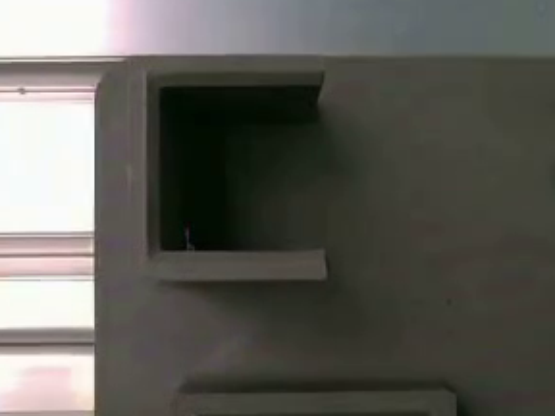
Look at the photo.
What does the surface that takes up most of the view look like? Plain, smooth and dark grey
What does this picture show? It shows a plain grey surface with a dark, squarish recess framed by raised edges on three sides, part of another raised ledge at the bottom, and a bright area at the left.
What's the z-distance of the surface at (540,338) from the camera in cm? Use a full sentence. The scene depth at the surface at (540,338) is 16.7 centimetres.
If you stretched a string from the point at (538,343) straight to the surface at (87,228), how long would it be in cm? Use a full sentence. The segment joining the point at (538,343) and the surface at (87,228) has a length of 10.4 centimetres.
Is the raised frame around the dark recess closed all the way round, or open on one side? Open on the right side
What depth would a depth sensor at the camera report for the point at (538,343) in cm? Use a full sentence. The camera sees the point at (538,343) at a depth of 16.7 centimetres.
